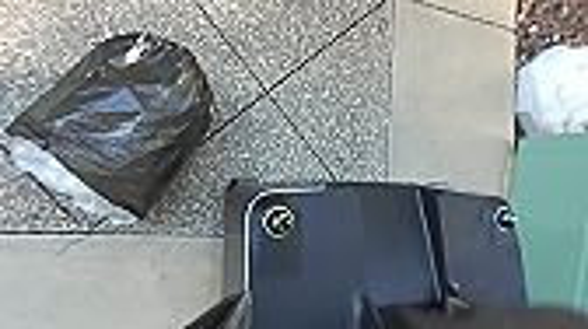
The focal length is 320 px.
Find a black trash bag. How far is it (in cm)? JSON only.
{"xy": [120, 120], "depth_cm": 58.6}
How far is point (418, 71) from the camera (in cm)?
108.8
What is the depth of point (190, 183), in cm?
80.1
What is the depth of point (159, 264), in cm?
77.7
